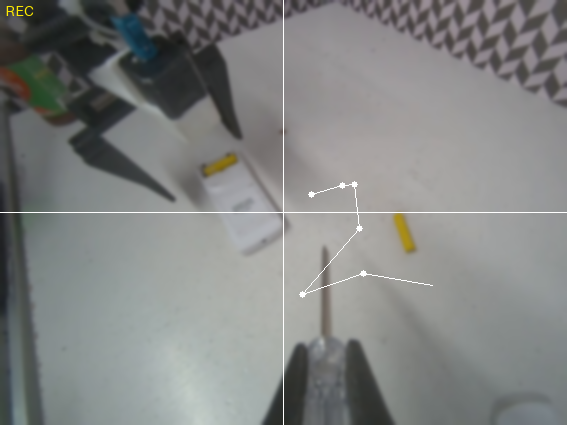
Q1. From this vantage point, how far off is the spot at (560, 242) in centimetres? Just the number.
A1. 21.0

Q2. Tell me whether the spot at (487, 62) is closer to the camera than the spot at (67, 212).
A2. Nope.

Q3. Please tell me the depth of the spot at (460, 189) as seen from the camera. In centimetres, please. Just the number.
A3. 26.7

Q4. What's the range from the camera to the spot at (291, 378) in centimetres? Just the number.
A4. 6.9

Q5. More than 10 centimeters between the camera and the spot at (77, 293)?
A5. Yep.

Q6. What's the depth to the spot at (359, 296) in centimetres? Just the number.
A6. 21.5

